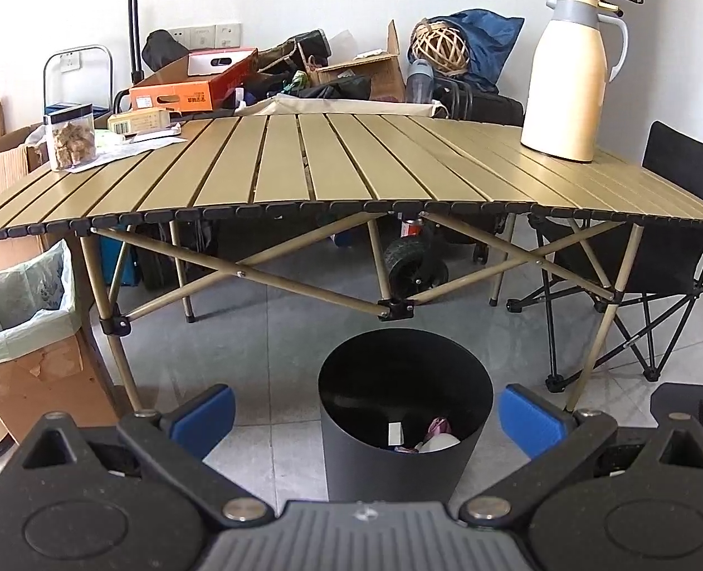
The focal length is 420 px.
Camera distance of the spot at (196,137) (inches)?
26 inches
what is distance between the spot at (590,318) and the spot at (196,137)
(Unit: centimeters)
113 centimeters
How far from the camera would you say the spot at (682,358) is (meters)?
0.92 meters
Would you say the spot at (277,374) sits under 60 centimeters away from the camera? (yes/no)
No
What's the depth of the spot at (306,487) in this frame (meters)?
0.65 meters
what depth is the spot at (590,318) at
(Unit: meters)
1.09 meters
